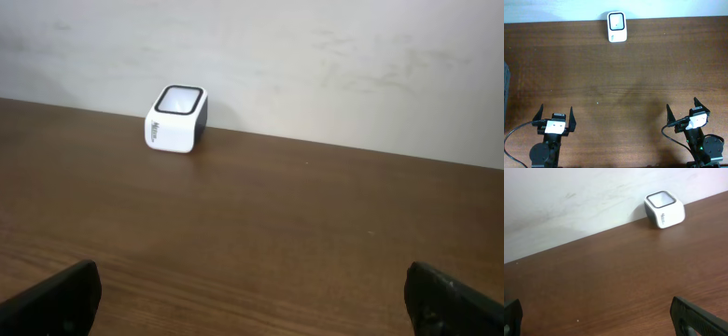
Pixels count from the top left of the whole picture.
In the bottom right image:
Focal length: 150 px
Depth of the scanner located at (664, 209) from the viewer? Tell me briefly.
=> Approximately 18.5 inches.
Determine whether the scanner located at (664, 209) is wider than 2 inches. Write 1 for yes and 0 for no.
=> 1
